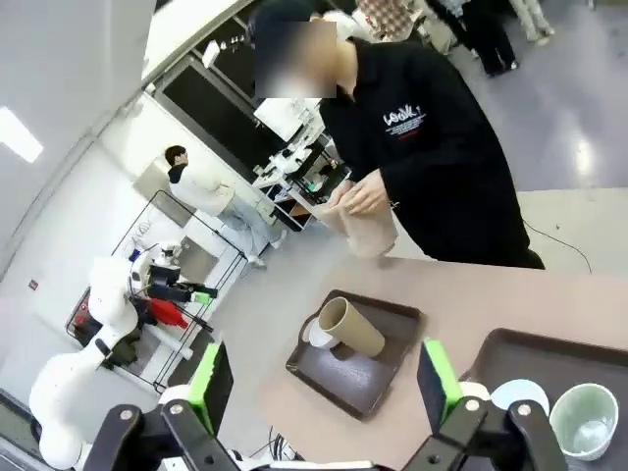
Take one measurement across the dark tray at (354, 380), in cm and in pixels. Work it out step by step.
True span ≈ 28.3 cm
Edges: (322, 394), (379, 300)
Apparent span = √((379 - 322)² + (394 - 300)²) = 110 px
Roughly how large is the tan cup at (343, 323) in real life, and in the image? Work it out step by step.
True span ≈ 16.9 cm
Edges: (325, 305), (376, 356)
Apparent span = √((376 - 325)² + (356 - 305)²) = 72 px
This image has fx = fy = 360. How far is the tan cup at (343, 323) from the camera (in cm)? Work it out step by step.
Distance = focal length × true span / apparent span = 360 × 16.9 / 72 = 84.5 cm
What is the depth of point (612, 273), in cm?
115.4
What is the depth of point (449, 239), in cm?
86.5
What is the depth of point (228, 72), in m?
3.836
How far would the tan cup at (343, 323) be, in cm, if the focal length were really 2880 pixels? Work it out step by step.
Distance = focal length × true span / apparent span = 2880 × 16.9 / 72 = 676.0 cm
